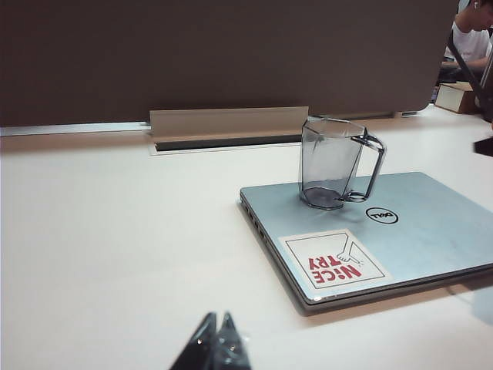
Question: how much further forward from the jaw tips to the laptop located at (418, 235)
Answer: approx. 27.9 cm

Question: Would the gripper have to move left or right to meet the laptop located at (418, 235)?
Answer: right

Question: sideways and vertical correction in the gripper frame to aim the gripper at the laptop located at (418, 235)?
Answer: right 20.6 cm; down 17.8 cm

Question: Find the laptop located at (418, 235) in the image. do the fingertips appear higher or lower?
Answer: lower

